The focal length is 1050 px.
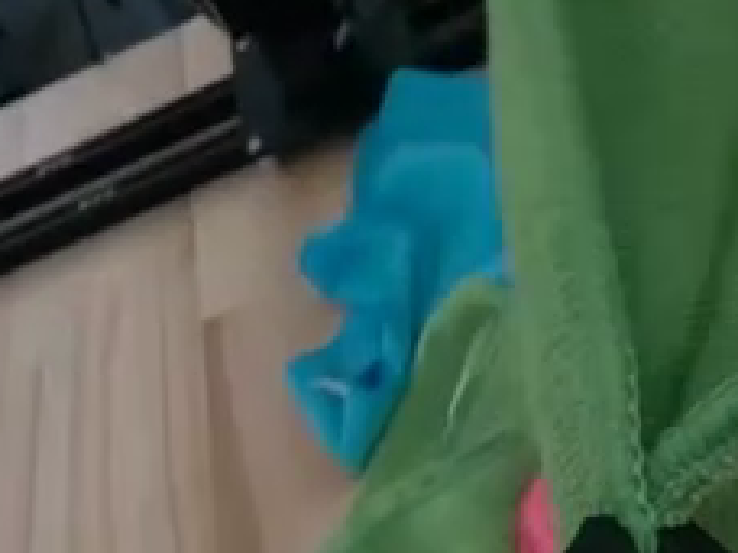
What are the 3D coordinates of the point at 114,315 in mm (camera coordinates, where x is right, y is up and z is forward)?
(-156, -27, 703)

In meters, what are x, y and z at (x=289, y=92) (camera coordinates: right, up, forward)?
(-0.045, 0.111, 0.680)

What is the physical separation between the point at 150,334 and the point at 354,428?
199 mm

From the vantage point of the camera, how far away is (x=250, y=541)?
54.8 centimetres

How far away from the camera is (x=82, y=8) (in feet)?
8.933

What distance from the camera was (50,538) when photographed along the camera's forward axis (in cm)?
61.1

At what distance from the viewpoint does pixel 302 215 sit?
68.1 centimetres

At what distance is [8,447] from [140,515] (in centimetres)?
12.3

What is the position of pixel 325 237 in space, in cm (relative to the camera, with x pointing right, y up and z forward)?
(-2.1, 2.0, 59.7)

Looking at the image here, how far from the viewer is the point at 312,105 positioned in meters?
0.684

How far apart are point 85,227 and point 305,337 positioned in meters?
0.220

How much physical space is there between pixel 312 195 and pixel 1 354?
0.747ft

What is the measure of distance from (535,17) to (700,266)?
37mm

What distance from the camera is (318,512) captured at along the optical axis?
0.540m

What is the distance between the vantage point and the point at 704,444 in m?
0.109

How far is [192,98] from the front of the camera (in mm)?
766

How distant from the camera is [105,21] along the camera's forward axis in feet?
8.859
